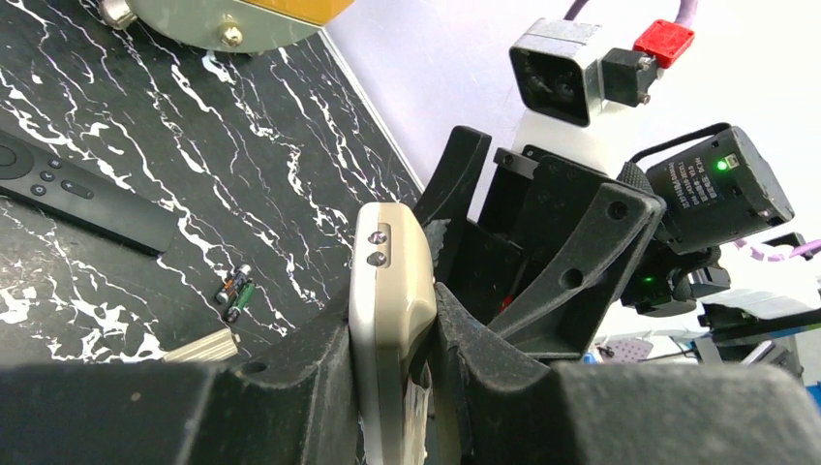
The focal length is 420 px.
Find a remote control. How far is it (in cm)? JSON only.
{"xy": [46, 183], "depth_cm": 28.3}
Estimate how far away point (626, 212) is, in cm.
16.5
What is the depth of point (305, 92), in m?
0.569
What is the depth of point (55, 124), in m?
0.311
